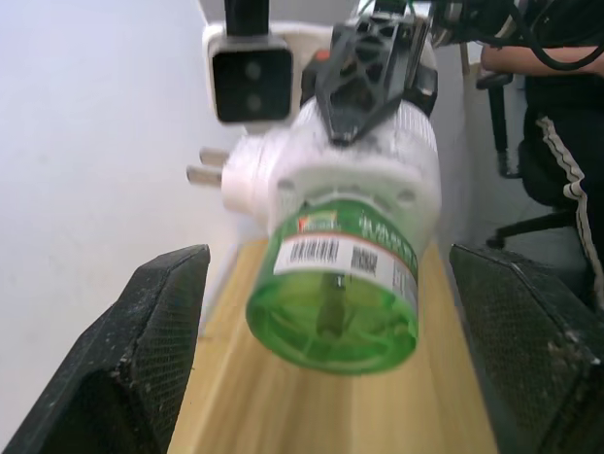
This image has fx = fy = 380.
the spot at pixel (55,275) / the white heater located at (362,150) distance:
0.301 meters
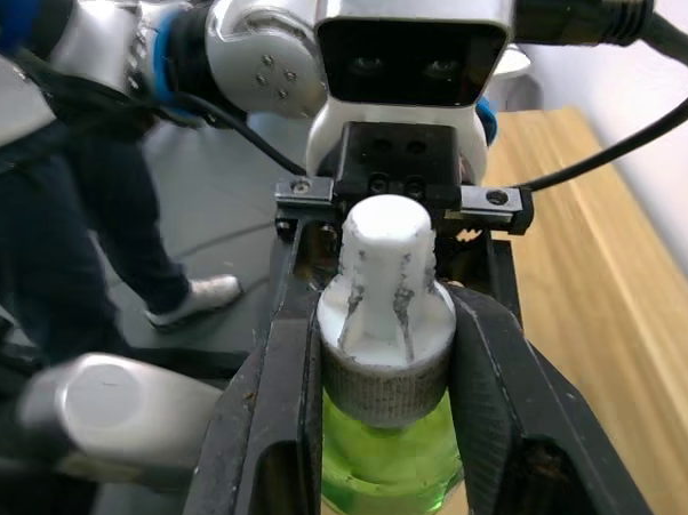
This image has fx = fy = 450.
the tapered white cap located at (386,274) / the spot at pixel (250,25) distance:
0.177 meters
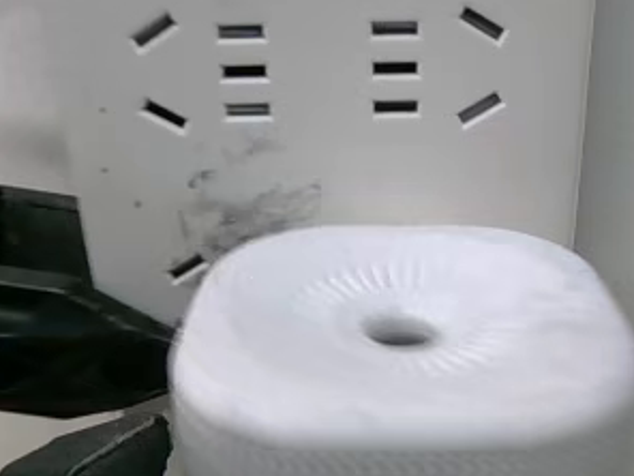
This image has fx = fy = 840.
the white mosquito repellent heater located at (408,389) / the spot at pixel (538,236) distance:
0.059 meters
